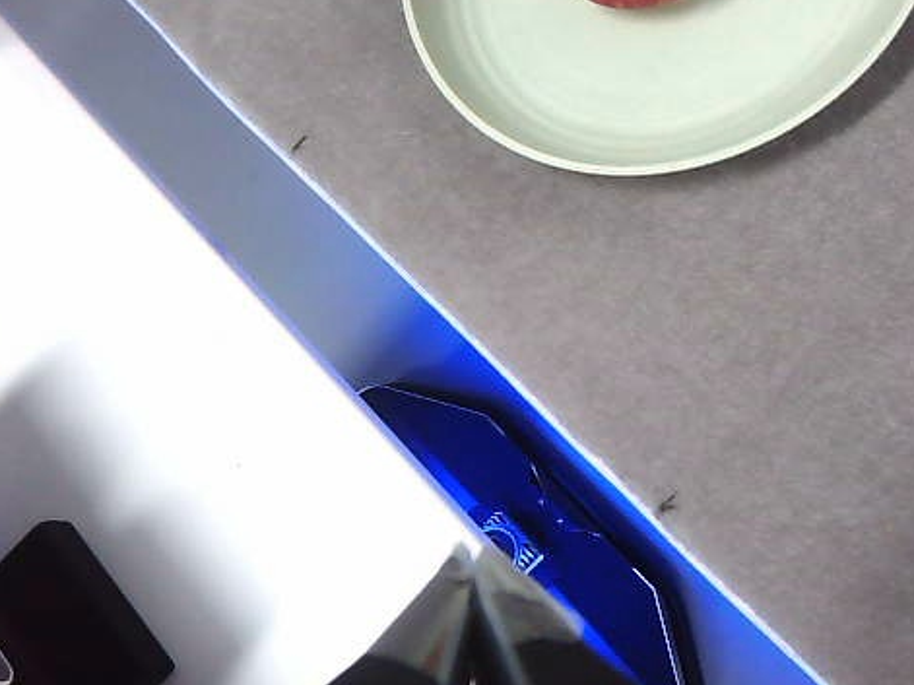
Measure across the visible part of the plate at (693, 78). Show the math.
Real size: about 16.7 cm
Opposite edges: (420, 60), (876, 60)
Apparent size = 876 - 420 = 456 px
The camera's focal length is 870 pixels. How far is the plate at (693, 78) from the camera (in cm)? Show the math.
Depth = focal length * real size / apparent size = 870 * 16.7 / 456 = 31.9 cm
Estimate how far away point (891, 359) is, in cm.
30.9
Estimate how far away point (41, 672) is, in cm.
35.6
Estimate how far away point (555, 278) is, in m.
0.34
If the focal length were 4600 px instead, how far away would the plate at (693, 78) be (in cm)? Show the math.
Depth = focal length * real size / apparent size = 4600 * 16.7 / 456 = 168.5 cm
